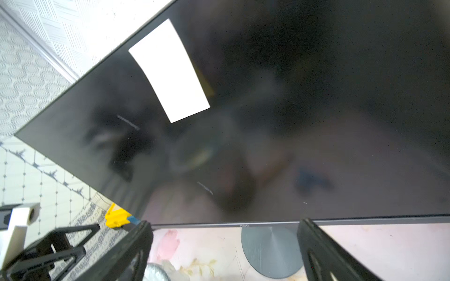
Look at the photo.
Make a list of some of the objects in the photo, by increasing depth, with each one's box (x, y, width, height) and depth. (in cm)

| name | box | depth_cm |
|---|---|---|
| white paper note | [129, 19, 81, 104] | 14.8 |
| black computer monitor | [16, 0, 434, 227] | 17.4 |

